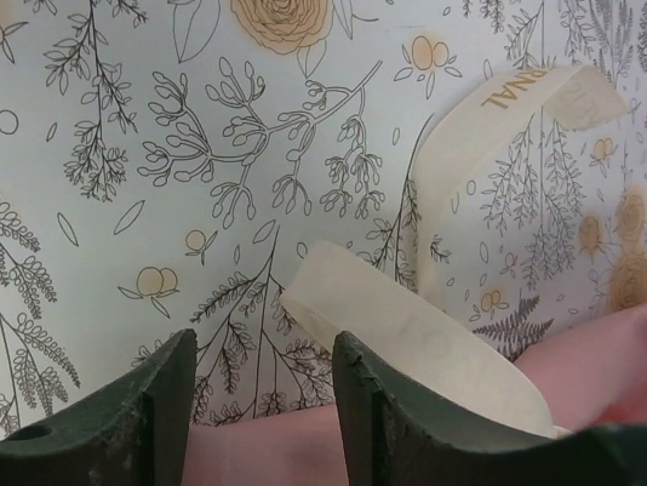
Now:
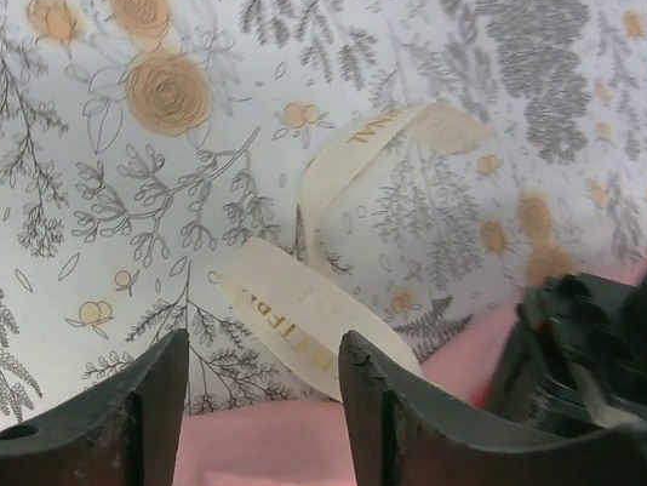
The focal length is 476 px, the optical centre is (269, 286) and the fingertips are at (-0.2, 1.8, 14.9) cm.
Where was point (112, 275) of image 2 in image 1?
[182, 235]
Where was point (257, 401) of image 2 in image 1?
[328, 403]
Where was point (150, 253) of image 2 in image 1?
[233, 211]
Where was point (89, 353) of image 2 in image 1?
[143, 334]
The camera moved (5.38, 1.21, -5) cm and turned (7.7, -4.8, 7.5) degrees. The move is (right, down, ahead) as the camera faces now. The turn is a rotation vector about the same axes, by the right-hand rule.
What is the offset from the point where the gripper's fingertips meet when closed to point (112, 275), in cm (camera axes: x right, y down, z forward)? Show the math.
In image 1: (182, 235)
Lens distortion: small
Without the rotation = (182, 235) rotated by (-7.7, 4.8, -7.5) degrees = (221, 308)
Shift in x = 221 - 112 = 109 px
Pixels from centre = 221 - 269 = -48 px
Depth = (focal length * move right - pixels from centre * move ahead) / shift = (476 * 5.38 - (-48) * (-5)) / 109 = (2560.88 - 240) / 109 = 2320.88 / 109 = 21.3 cm
Right of the camera = (x - centre x) * depth / focal length = (112 - 269) * 21.3 / 476 = -7.0 cm
Down from the camera = (y - centre y) * depth / focal length = (275 - 286) * 21.3 / 476 = -0.5 cm
From the fingertips = (right, down, depth) - fingertips = (-7.0, -0.5, 21.3) - (-0.2, 1.8, 14.9) = (-6.8, -2.3, 6.4) cm
Between the fingers? no
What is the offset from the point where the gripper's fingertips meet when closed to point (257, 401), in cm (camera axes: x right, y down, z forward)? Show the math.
In image 1: (328, 403)
Lens distortion: small
Without the rotation = (328, 403) rotated by (-7.7, 4.8, -7.5) degrees = (393, 464)
Shift in x = 393 - 257 = 136 px
Pixels from centre = 393 - 269 = 124 px
Depth = (focal length * move right - pixels from centre * move ahead) / shift = (476 * 5.38 - 124 * (-5)) / 136 = (2560.88 - (-620)) / 136 = 3180.88 / 136 = 23.4 cm
Right of the camera = (x - centre x) * depth / focal length = (257 - 269) * 23.4 / 476 = -0.6 cm
Down from the camera = (y - centre y) * depth / focal length = (401 - 286) * 23.4 / 476 = 5.7 cm
From the fingertips = (right, down, depth) - fingertips = (-0.6, 5.7, 23.4) - (-0.2, 1.8, 14.9) = (-0.4, 3.9, 8.5) cm
Between the fingers? no
